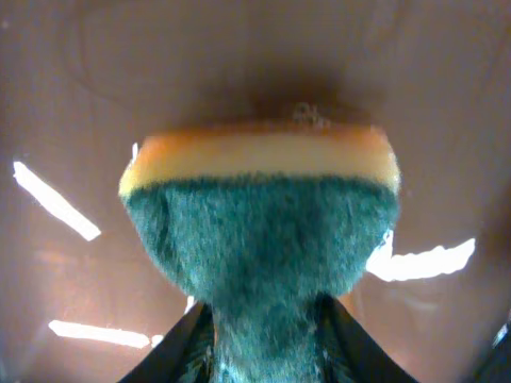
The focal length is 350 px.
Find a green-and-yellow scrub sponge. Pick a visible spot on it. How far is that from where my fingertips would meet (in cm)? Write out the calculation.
Where the fingertips would meet: pixel (265, 314), depth ~ 9.5 cm
Green-and-yellow scrub sponge: pixel (260, 234), depth ~ 6.6 cm
Forward = object depth - fingertip depth = 6.6 - 9.5 = -2.9 cm
Right of the fingertips ~ -0.1 cm
Down from the fingertips ~ -2.6 cm
Total distance = sqrt(forward**2 + right**2 + down**2) = sqrt((-2.9)**2 + (-0.1)**2 + (-2.6)**2) = 3.9 cm
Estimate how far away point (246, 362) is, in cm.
8.4
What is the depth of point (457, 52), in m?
0.07
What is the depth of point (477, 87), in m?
0.07
